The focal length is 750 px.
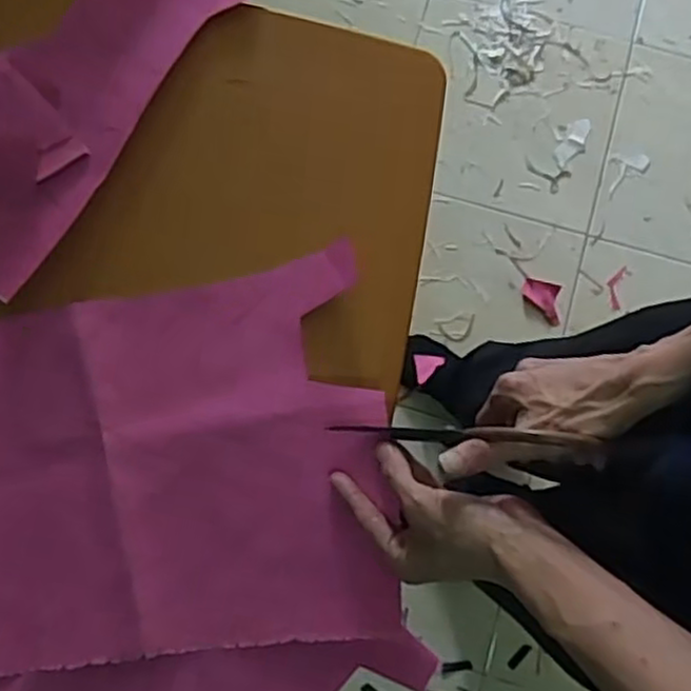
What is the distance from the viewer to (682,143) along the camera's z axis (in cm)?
149.1

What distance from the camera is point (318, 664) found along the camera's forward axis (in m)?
0.570

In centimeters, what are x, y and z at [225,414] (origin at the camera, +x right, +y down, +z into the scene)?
(-9.6, 5.6, 60.0)

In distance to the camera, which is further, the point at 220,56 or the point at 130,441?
the point at 220,56

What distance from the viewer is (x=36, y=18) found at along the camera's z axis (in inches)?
28.02

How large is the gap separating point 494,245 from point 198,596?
1012 millimetres

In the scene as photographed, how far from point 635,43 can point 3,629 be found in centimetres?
150.2

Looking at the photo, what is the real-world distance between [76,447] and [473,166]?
41.85 inches

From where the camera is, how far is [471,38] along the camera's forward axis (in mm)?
1499

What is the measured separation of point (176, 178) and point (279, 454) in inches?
10.27

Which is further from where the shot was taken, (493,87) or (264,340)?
(493,87)

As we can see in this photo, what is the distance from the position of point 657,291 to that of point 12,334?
119.2 centimetres

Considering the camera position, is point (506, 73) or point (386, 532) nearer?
point (386, 532)

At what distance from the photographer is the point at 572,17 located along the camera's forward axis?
1525mm

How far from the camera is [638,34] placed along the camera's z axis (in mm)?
1520

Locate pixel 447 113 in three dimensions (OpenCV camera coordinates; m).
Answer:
(0.195, -0.448, 1.474)

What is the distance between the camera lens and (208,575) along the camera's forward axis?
1.921 feet

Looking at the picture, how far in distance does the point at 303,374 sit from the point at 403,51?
30.2 cm

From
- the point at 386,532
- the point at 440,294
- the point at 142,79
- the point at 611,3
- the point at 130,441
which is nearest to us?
the point at 386,532

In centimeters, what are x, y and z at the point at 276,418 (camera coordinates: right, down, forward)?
(-5.5, 5.9, 59.8)

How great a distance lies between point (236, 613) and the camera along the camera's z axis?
0.579m

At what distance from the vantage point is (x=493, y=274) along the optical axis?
1.416 m

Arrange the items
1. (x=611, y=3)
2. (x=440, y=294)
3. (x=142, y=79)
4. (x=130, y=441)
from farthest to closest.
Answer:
(x=611, y=3) → (x=440, y=294) → (x=142, y=79) → (x=130, y=441)
